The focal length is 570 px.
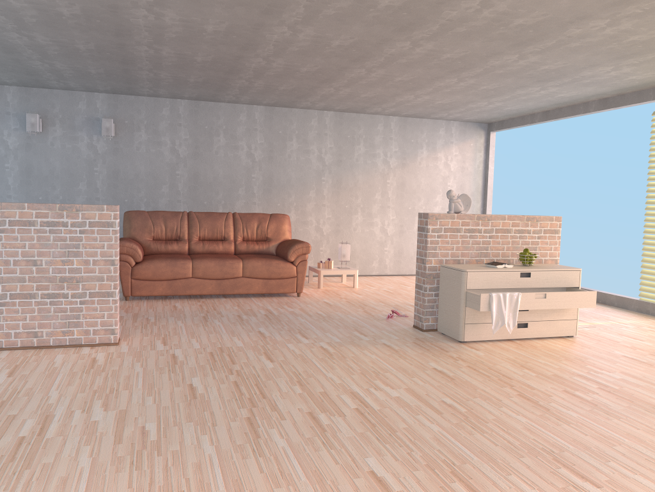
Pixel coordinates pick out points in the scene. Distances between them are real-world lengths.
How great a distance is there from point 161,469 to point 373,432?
1.02 metres

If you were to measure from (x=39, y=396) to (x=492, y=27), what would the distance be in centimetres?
394

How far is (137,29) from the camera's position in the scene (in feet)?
15.1

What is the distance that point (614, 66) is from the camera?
210 inches

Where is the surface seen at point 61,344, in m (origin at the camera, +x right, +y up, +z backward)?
(-1.97, -0.73, -4.19)

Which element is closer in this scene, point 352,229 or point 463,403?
point 463,403

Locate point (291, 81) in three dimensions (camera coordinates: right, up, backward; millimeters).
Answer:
(-399, 1850, -6373)

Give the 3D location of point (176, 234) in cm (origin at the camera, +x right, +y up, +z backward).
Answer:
(-183, 14, -690)

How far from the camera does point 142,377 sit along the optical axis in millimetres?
3567

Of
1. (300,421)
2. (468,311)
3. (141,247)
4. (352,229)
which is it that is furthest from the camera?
(352,229)

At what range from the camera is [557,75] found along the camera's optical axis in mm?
5755

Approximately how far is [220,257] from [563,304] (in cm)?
371

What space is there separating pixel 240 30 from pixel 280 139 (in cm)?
371

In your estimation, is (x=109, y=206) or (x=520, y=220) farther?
(x=520, y=220)

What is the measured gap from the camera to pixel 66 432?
2699mm

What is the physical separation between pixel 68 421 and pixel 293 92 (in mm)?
5128

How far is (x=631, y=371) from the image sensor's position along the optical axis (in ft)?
13.1

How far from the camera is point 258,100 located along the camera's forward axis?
25.3 feet

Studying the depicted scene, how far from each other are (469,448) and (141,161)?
20.7 ft

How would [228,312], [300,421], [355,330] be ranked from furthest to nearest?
[228,312]
[355,330]
[300,421]

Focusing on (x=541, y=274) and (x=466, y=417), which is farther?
(x=541, y=274)

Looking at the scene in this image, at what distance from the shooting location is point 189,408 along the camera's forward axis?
306 centimetres

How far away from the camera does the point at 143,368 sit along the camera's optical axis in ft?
12.3
